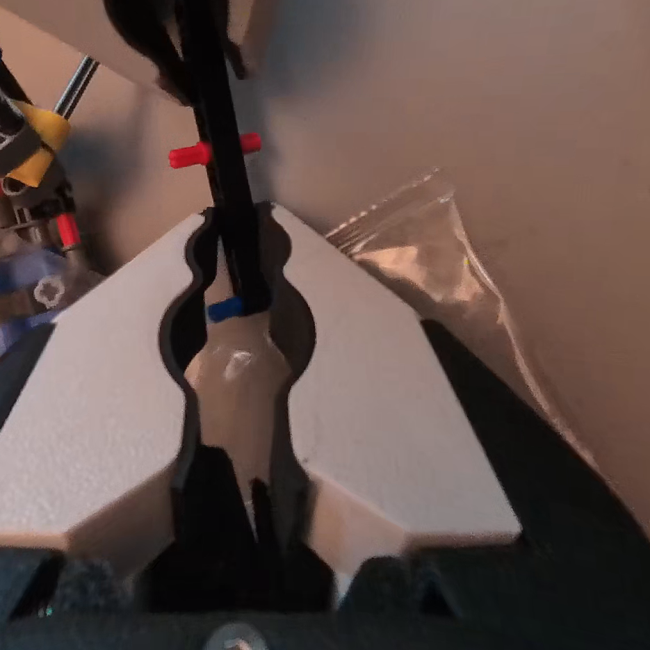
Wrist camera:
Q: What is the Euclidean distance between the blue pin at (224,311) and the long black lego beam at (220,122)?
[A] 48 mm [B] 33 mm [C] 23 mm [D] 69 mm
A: A
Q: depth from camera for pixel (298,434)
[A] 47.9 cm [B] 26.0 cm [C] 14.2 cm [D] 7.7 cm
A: D
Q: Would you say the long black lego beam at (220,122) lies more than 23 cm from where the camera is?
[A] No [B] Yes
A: A
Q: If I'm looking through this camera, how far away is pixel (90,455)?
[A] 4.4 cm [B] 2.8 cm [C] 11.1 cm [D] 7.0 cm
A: D
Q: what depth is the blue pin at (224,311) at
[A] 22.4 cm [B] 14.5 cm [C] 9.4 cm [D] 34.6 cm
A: B
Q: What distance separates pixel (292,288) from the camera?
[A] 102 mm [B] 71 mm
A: A
